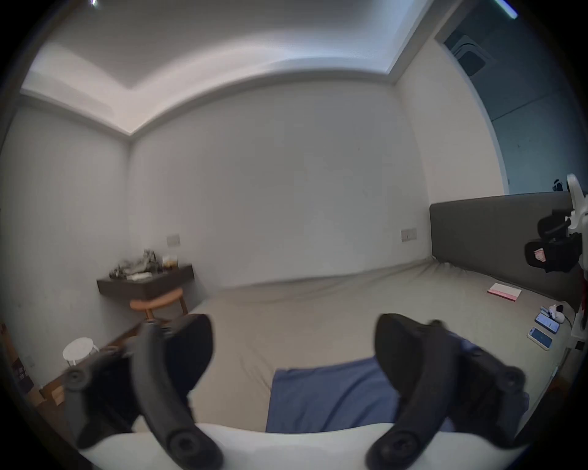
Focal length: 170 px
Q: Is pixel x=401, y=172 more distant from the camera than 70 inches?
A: No.
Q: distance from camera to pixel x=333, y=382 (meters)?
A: Around 0.396 meters.
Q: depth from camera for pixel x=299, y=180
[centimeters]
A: About 135.7 centimeters.
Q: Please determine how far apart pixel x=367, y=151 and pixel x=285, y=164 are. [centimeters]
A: Somewhere around 72.4 centimeters.
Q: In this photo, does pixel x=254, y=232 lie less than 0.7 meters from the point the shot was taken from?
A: No.
